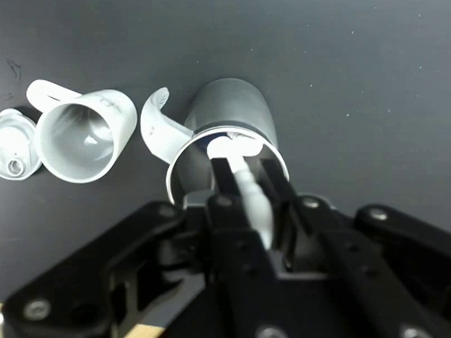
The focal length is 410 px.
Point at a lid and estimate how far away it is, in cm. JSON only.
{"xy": [8, 151], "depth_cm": 54.2}
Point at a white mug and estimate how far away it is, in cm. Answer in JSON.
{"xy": [87, 122], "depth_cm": 51.4}
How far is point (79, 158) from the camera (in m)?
0.461
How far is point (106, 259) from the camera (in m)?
0.098
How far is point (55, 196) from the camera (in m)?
0.567
